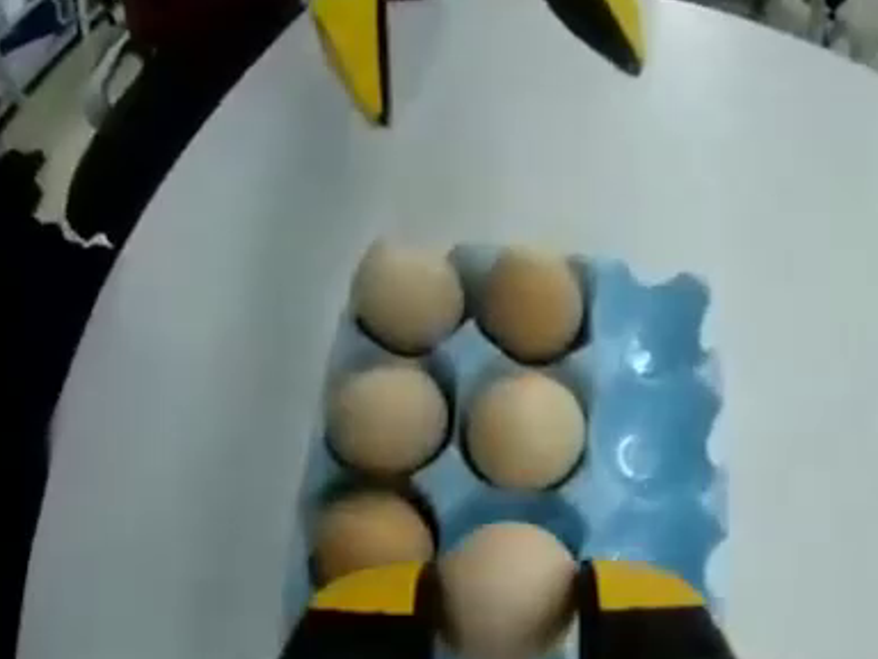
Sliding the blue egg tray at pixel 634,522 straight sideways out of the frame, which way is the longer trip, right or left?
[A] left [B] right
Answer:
[A]
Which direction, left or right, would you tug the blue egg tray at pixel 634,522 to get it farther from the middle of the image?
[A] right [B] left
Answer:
[A]
